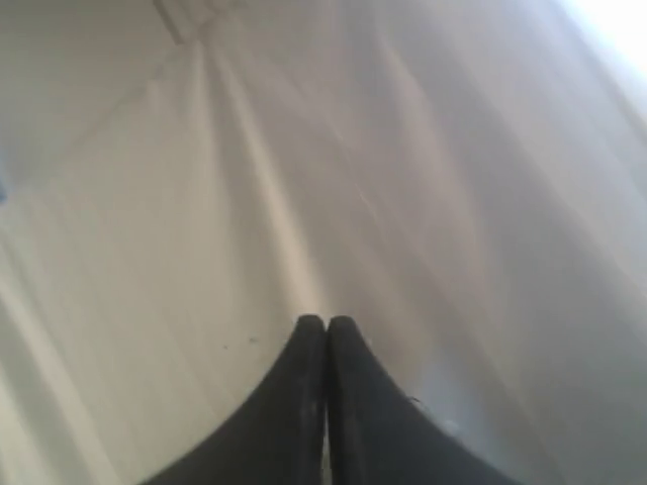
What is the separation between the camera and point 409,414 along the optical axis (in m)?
0.08

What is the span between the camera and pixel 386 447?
0.07 m

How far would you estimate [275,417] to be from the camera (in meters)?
0.07

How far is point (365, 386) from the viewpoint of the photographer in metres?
0.09

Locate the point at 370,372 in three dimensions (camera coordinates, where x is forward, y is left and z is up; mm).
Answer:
(90, -9, -27)

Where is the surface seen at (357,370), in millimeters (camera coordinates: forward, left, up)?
(91, -6, -27)

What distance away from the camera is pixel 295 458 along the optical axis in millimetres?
65

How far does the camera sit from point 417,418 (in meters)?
0.08

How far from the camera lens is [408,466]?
0.206ft

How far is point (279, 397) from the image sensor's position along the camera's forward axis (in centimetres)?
8.1

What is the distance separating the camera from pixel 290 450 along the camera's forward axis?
0.216ft
